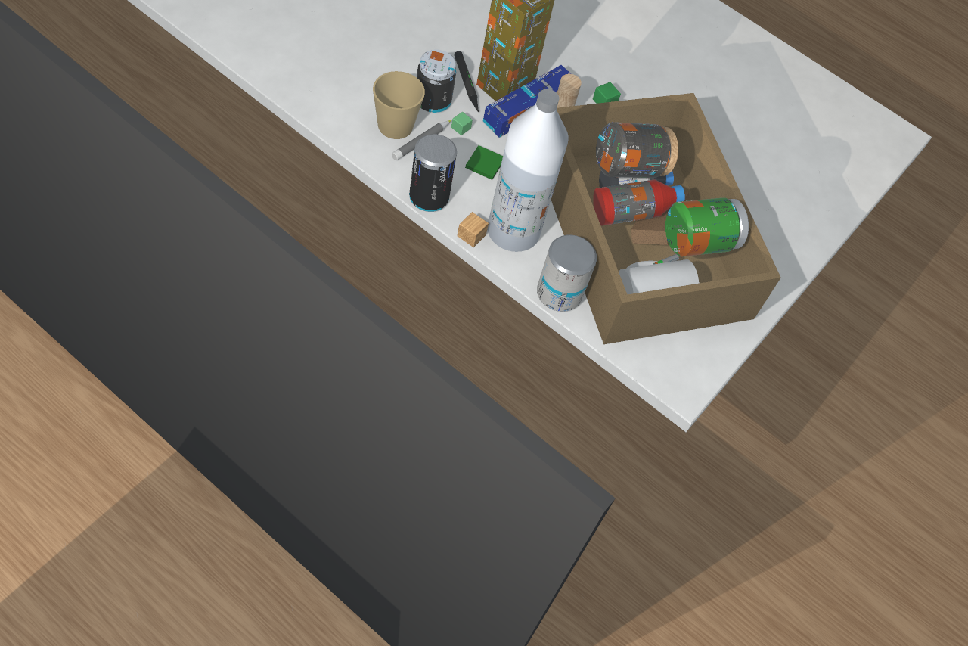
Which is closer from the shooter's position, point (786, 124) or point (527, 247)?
point (527, 247)

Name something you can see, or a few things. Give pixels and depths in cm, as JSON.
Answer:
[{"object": "jar", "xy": [706, 226], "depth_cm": 165.3}]

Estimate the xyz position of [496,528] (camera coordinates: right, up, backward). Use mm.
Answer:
(16, -262, -1390)

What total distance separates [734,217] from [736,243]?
0.041 m

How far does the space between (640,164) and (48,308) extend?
1.260m

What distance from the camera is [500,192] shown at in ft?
5.490

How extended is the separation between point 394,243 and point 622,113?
93.1 centimetres

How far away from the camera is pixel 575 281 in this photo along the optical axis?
1638mm

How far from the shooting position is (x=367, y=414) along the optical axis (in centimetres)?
143.6

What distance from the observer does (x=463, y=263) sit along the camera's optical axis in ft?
8.568

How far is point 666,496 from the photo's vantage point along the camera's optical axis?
92.90 inches

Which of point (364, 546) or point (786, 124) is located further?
point (786, 124)

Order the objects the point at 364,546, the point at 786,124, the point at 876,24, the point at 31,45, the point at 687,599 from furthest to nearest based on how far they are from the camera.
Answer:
the point at 876,24 → the point at 687,599 → the point at 786,124 → the point at 364,546 → the point at 31,45

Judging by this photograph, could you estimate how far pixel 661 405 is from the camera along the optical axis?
1.658 meters

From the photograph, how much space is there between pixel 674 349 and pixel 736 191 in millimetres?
273

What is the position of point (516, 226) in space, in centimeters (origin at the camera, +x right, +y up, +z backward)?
(5.0, 15.1, -170.6)

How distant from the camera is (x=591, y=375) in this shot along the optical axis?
8.185 ft

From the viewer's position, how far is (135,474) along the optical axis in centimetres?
222.6
